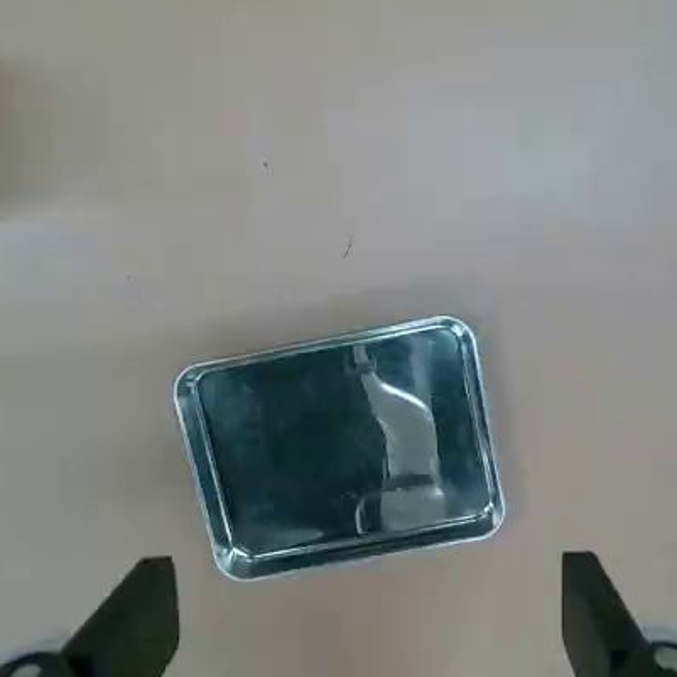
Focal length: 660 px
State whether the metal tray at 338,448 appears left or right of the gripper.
Left.
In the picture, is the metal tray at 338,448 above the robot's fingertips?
Yes.
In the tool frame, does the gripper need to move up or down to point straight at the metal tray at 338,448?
Down.
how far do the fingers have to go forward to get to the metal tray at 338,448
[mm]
Approximately 422 mm.
